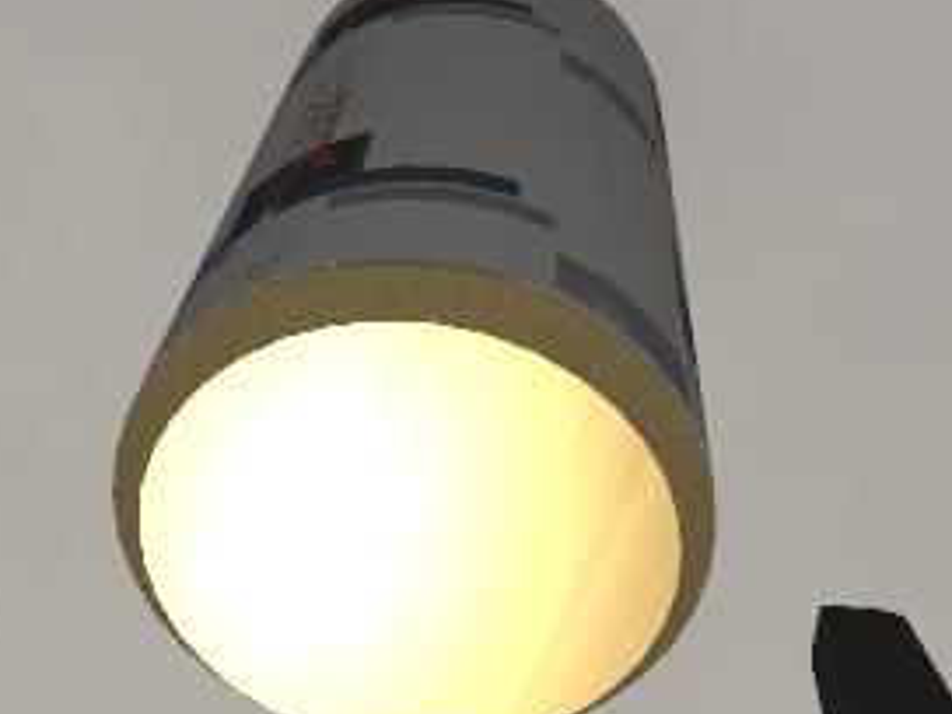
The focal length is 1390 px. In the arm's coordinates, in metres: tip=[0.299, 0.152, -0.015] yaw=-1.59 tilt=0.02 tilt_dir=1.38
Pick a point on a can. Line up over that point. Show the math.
Can: at (435, 376)
Spot straight below the gripper: (415, 454)
Gap right in the picture ≈ 0.002 m
Gap up in the picture ≈ 0.009 m
Picture right, in the arm's axes = (cos(yaw), sin(yaw)) = (cos(-1.59), sin(-1.59)) = (-0.019, -1.000)
Picture up, in the arm's axes = (-sin(yaw), cos(yaw)) = (1.000, -0.019)
Move = gap right × picture right + gap up × picture up = 0.002 × (-0.019, -1.000) + 0.009 × (1.000, -0.019) = (0.009, -0.002) m
Target = tip + move = (0.299, 0.152) + (0.009, -0.002) = (0.308, 0.150) m
Distance to move = √(0.009² + (-0.002)²) = 0.009 m
Already lined up (within 0.02 m)? 0.009 < 0.02, so yes
